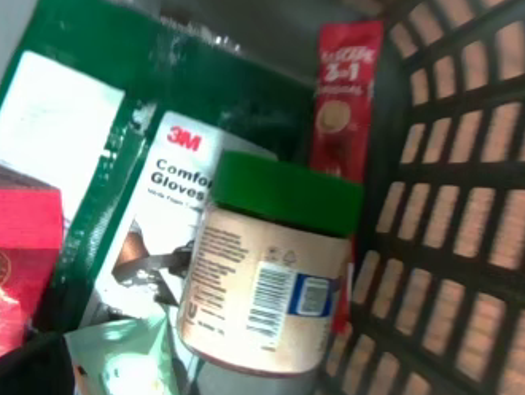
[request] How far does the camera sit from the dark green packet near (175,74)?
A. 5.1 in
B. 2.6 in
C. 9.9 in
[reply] C
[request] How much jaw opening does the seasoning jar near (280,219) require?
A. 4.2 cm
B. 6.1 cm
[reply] B
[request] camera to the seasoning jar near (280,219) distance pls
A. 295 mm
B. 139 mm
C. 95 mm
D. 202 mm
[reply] D
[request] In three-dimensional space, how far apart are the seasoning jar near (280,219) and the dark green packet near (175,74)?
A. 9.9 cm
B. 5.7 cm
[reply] A
